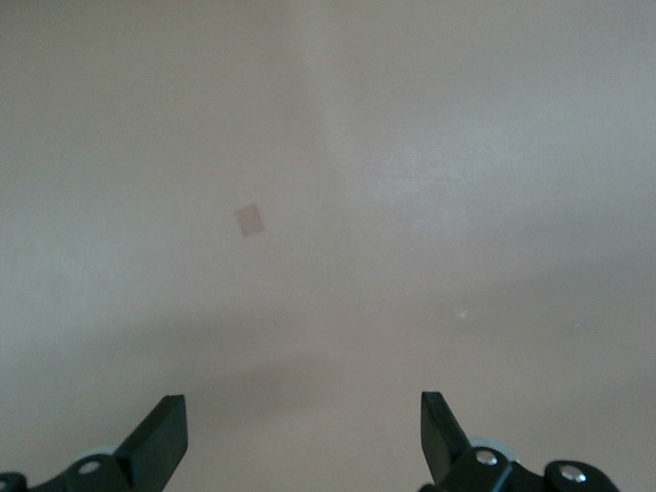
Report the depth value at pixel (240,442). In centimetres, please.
41.2 cm
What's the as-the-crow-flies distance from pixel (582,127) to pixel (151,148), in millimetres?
453 mm
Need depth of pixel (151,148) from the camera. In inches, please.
15.6 in
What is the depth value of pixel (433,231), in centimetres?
41.7 cm
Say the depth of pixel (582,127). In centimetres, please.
42.4 cm
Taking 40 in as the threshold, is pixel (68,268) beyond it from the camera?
No
